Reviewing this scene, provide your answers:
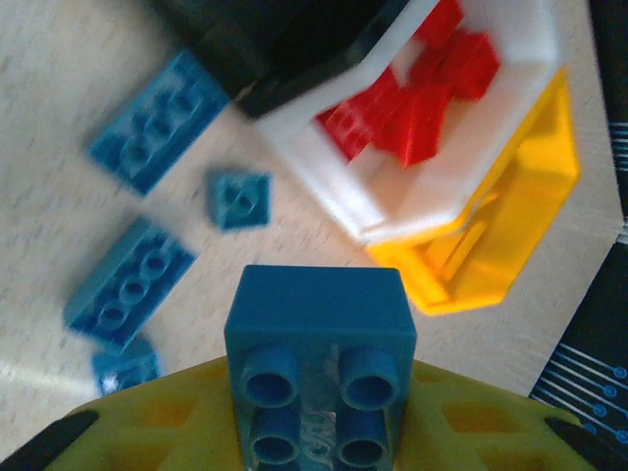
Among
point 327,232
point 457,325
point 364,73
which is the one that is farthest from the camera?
point 457,325

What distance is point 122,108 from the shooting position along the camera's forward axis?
0.18 meters

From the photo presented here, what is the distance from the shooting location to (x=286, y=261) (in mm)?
272

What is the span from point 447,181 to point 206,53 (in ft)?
0.54

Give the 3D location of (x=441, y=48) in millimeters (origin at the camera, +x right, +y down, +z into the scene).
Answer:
(90, -131, 267)

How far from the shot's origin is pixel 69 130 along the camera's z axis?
6.91 inches

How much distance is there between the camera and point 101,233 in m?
0.20

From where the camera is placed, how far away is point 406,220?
0.25 meters

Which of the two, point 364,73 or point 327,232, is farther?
point 327,232

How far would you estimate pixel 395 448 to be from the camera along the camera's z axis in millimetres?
80

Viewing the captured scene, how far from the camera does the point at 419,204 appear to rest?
0.829 ft

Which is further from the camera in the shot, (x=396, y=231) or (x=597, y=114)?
(x=597, y=114)

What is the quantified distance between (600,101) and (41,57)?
603 millimetres

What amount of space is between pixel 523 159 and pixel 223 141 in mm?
277

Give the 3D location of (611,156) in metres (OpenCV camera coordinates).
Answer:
(0.452, -0.119, 0.574)

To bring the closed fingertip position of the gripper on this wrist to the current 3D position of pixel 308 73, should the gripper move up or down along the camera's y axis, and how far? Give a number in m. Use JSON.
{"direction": "up", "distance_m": 0.107}

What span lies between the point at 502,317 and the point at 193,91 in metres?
0.49

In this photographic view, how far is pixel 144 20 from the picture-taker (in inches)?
7.09

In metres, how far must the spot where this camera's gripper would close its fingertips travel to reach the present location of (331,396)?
0.02

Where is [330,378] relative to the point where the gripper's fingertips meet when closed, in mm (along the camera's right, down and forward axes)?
(2, -7, -22)

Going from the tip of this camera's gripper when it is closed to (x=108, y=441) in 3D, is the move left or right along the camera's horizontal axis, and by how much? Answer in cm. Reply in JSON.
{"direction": "left", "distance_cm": 3.2}

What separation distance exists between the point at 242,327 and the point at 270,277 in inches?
0.59

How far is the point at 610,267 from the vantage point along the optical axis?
2.370ft

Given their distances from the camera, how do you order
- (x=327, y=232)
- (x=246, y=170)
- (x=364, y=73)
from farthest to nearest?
1. (x=327, y=232)
2. (x=246, y=170)
3. (x=364, y=73)

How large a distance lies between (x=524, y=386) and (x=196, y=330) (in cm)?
61.9

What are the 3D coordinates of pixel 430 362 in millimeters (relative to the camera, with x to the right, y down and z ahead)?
(133, 145, 434)

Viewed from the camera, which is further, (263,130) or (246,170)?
(246,170)
